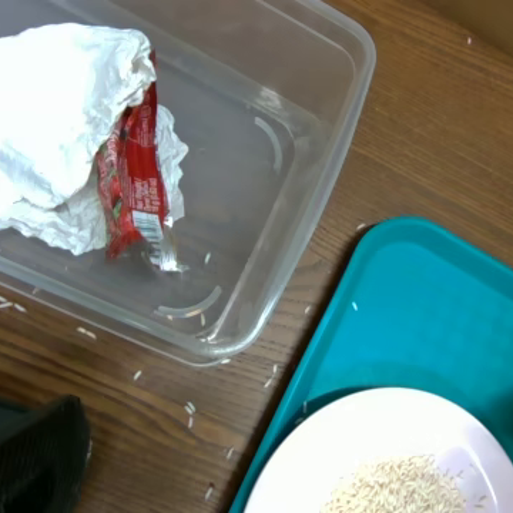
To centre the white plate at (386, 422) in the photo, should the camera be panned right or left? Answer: right
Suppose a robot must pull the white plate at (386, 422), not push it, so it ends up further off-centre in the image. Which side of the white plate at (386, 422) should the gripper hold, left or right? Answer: right
